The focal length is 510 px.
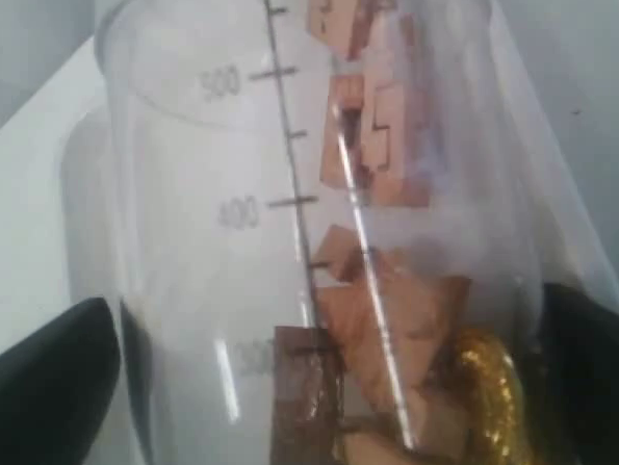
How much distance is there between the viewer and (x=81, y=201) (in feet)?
0.775

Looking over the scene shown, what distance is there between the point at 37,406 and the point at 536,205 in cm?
11.8

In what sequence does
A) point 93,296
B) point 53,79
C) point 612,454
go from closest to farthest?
point 612,454 → point 93,296 → point 53,79

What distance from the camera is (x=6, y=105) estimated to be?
1.010 feet

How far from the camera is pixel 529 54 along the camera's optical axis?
0.474 ft

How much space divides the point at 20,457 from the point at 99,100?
0.206 metres

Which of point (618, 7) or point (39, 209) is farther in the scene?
point (39, 209)

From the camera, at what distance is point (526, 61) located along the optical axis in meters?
0.144

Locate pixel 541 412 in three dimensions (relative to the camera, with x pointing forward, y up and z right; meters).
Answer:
(0.094, -0.032, 0.041)

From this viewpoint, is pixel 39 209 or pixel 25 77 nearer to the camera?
pixel 39 209

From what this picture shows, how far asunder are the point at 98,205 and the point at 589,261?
19.3 cm

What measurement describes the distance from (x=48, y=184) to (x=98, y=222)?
0.046 metres

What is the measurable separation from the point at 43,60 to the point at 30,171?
0.258 ft

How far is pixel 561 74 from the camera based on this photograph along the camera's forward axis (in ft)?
0.458

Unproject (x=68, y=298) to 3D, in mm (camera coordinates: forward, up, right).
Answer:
(230, -29, -106)

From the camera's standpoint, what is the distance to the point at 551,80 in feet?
0.461

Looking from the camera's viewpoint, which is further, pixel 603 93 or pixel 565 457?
pixel 603 93

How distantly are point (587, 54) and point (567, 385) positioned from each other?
0.093 m

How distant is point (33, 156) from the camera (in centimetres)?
26.3

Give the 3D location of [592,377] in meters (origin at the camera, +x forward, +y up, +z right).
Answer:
(0.086, -0.024, 0.046)

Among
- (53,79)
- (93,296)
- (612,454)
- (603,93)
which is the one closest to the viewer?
(612,454)

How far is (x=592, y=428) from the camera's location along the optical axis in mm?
80

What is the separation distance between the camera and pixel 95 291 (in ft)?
0.719
